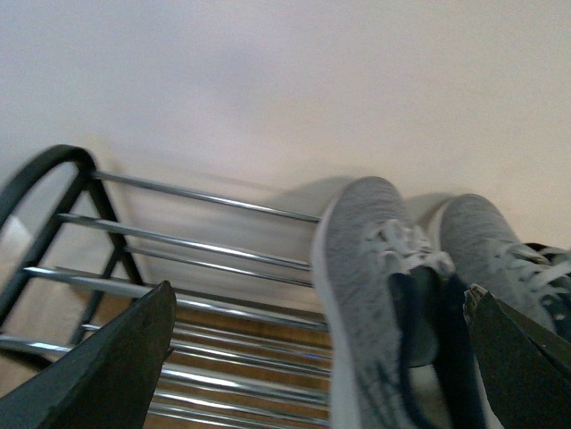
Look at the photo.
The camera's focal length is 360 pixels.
**Question:** Operator question: is the grey knit sneaker at pixel column 468, row 228 on the right of the gripper?
Options: No | Yes
**Answer:** Yes

**Question:** Is the gripper going to be short of the grey knit sneaker at pixel column 468, row 228 even after moving 80 mm in the direction it points?
Options: No | Yes
**Answer:** Yes

